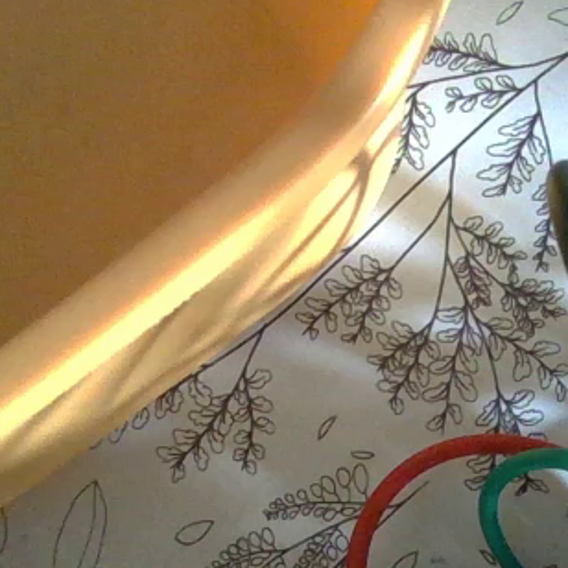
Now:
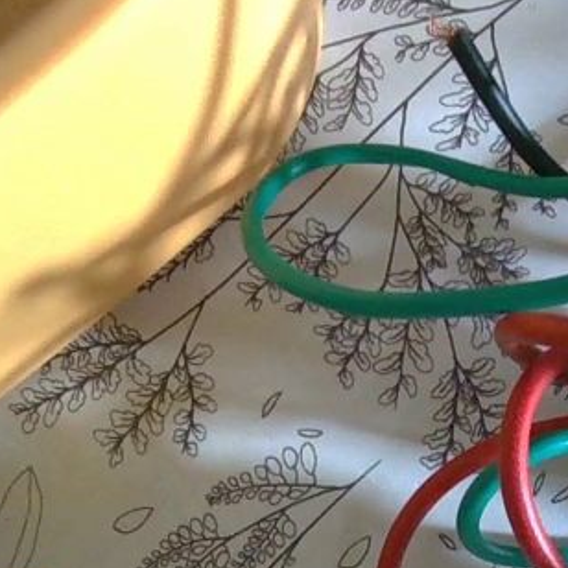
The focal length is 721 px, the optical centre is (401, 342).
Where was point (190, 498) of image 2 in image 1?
[249, 513]
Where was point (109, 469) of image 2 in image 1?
[172, 484]
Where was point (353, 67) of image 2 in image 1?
[406, 114]
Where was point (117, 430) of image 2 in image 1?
[179, 448]
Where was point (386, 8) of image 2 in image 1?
[437, 60]
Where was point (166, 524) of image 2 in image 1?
[226, 537]
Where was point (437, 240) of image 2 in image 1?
[483, 280]
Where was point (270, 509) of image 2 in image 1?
[324, 525]
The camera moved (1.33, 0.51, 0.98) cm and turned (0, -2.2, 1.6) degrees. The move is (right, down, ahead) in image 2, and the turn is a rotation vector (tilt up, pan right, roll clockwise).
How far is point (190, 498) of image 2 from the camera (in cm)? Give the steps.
Match in image 1: (249, 513)
Lens distortion: small
With the camera's turn undone = (249, 513) rotated by (0, 2.2, -1.6) degrees = (282, 516)
Shift in x = 282 − 190 = 92 px
Pixels from centre = 282 − 401 = -119 px
Depth = (focal length × move right − pixels from centre × move ahead) / shift = (721 × 1.33 − (-119) × 0.98) / 92 = (958.93 − (-116.62)) / 92 = 1075.55 / 92 = 11.7 cm
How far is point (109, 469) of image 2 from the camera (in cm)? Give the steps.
Match in image 1: (172, 484)
Lens distortion: small
With the camera's turn undone = (172, 484) rotated by (0, 2.2, -1.6) degrees = (206, 488)
Shift in x = 206 − 109 = 97 px
Pixels from centre = 206 − 401 = -195 px
Depth = (focal length × move right − pixels from centre × move ahead) / shift = (721 × 1.33 − (-195) × 0.98) / 97 = (958.93 − (-191.1)) / 97 = 1150.03 / 97 = 11.9 cm
